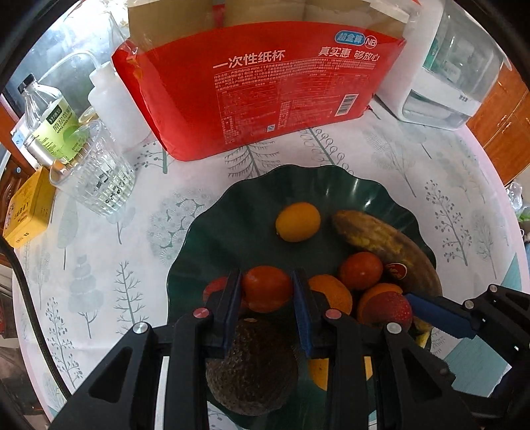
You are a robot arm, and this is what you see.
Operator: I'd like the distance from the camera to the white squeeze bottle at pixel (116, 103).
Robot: roughly 16.0 centimeters
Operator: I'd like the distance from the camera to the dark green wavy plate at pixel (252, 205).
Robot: roughly 17.4 centimeters
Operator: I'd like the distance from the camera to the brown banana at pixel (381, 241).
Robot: roughly 14.3 centimeters
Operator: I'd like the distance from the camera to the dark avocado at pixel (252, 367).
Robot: roughly 9.2 centimeters
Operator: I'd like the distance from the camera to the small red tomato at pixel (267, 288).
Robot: roughly 10.7 centimeters
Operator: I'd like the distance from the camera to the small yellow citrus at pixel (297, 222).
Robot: roughly 15.5 centimeters
